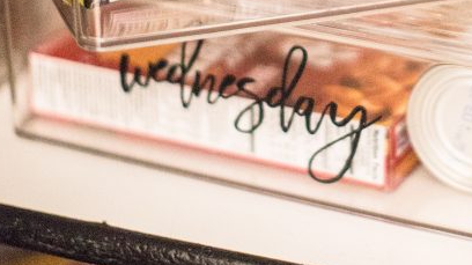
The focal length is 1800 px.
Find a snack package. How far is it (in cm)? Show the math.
Location: (242, 101)
Endpoints: (29, 75), (402, 122)
Size in the image = sqrt((402 - 29)**2 + (122 - 75)**2) = 376 px
Actual size ~ 18.8 cm
Distance from the camera = focal length * actual size / size in the image = 1800 * 18.8 / 376 = 90.0 cm
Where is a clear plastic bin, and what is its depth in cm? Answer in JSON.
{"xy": [348, 103], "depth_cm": 88.3}
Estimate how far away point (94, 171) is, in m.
0.91
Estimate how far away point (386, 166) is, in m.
0.88
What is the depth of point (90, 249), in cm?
84.8
